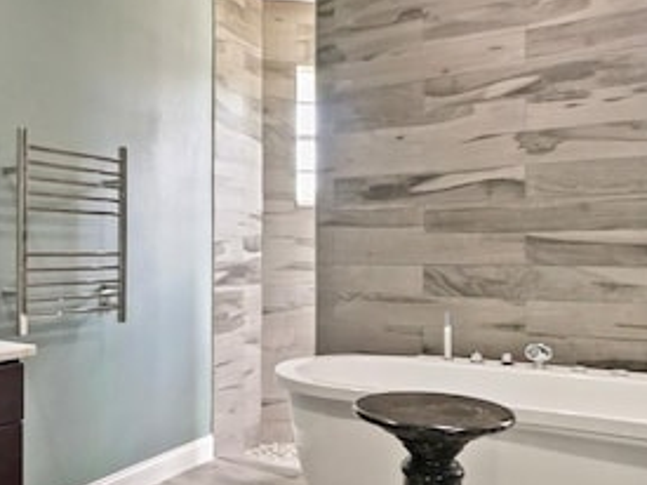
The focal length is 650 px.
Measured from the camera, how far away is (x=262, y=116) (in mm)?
4157

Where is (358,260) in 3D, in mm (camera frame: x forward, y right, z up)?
(3373, 148, -90)

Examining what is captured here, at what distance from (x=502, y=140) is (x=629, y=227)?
24.7 inches

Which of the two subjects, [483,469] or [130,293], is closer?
[483,469]

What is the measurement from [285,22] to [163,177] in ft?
5.08

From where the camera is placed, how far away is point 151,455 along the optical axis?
10.3 ft

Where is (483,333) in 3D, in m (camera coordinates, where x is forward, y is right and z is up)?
(3.13, 0.69, -0.41)

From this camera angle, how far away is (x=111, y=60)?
9.52 ft

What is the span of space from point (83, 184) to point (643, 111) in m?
2.33

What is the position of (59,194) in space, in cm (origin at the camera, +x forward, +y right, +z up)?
(263, -113, 20)

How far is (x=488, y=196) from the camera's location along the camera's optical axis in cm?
313

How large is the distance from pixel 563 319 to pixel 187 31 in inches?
90.6

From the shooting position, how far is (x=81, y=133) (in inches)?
108

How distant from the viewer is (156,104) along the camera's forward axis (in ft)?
10.5

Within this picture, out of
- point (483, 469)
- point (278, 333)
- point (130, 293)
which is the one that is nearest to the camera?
point (483, 469)

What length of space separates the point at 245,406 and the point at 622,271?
215 cm

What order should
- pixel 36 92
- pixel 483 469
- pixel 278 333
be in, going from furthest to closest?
pixel 278 333 > pixel 36 92 > pixel 483 469

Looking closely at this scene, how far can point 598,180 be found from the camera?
295 cm

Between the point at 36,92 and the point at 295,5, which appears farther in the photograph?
the point at 295,5

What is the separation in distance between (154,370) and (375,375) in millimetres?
1088

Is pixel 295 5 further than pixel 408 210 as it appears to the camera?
Yes

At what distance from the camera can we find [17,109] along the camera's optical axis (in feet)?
7.98

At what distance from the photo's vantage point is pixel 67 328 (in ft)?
8.74
